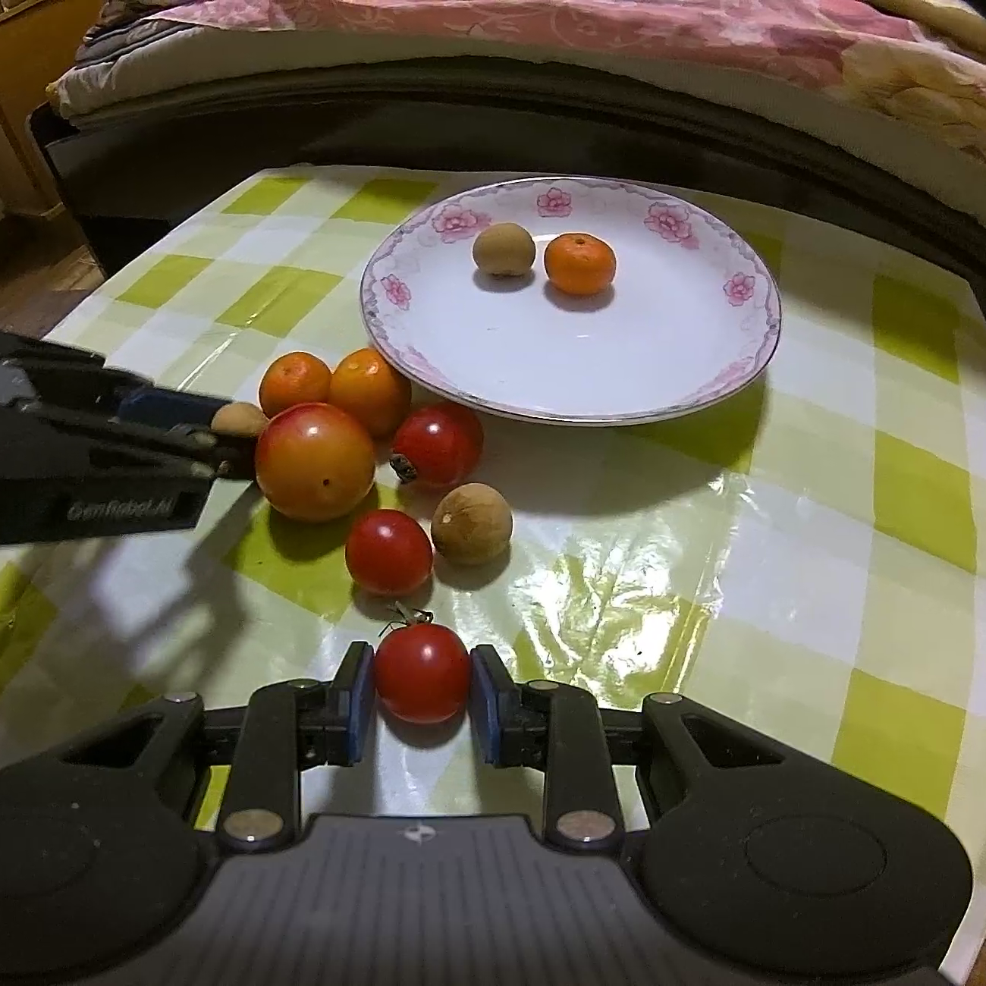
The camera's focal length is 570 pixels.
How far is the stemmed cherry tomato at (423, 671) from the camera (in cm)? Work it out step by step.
Physical span ~ 2.6 cm
Edge pixels: (423, 623), (423, 725)
Span in the image = 725 - 623 = 102 px
Distance = focal length * physical span / span in the image = 570 * 2.6 / 102 = 14.5 cm
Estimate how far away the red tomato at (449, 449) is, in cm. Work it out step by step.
Physical span ~ 3.1 cm
Edge pixels: (396, 432), (479, 460)
Span in the image = sqrt((479 - 396)**2 + (460 - 432)**2) = 88 px
Distance = focal length * physical span / span in the image = 570 * 3.1 / 88 = 20.1 cm
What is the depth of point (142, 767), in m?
0.06
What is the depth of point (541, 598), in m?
0.18
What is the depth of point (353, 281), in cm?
29.0
